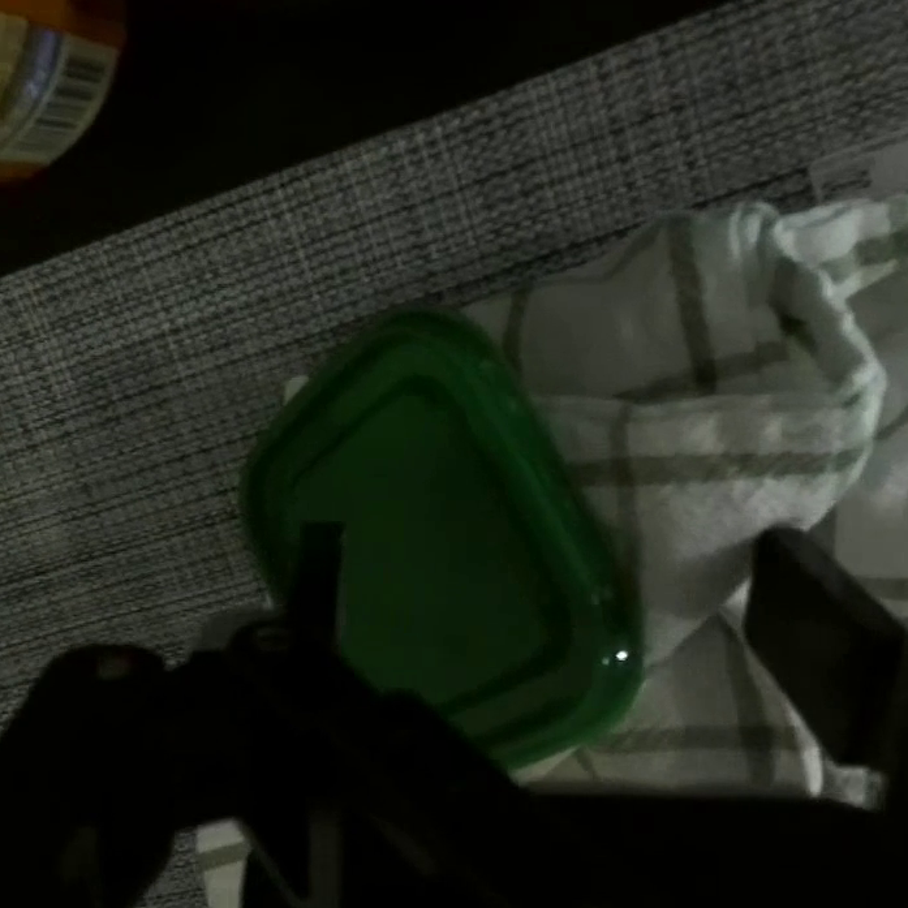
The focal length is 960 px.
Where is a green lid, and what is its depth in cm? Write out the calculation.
Position in the image: (405, 451)
Endpoints: (324, 365), (551, 753)
Size in the image = √((551 − 324)² + (753 − 365)²) = 450 px
Physical size ≈ 8.7 cm
Depth = focal length × physical size ÷ size in the image = 960 × 8.7 ÷ 450 = 18.6 cm
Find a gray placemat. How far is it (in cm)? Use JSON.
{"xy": [46, 545], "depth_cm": 25.5}
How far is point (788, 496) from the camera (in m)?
0.15
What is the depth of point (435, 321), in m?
0.18
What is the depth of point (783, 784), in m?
0.17
